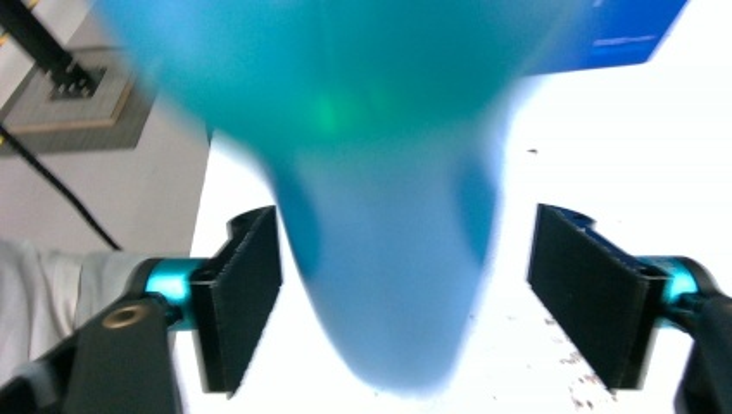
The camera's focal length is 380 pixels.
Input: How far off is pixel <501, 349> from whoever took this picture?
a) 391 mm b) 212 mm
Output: b) 212 mm
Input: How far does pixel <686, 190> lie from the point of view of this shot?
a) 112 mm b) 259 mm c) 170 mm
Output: b) 259 mm
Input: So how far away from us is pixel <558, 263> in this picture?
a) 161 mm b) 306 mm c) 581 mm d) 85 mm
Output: d) 85 mm
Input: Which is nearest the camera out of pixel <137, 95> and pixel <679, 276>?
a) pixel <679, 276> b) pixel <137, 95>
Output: a) pixel <679, 276>
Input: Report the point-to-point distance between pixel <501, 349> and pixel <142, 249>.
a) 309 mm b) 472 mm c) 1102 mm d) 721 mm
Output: c) 1102 mm
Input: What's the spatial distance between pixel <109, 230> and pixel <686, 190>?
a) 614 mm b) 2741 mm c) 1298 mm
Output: c) 1298 mm
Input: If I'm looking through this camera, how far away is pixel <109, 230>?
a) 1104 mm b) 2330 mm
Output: a) 1104 mm
